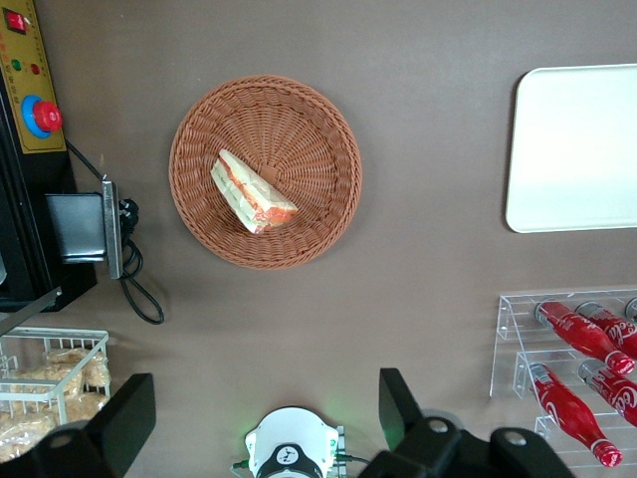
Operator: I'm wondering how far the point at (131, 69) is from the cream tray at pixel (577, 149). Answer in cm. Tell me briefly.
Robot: Best guess: 72.7 centimeters.
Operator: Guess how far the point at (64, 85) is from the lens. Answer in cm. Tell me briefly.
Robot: Close to 59.3 centimeters.
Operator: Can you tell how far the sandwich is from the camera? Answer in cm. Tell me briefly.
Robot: 53.9 centimeters.
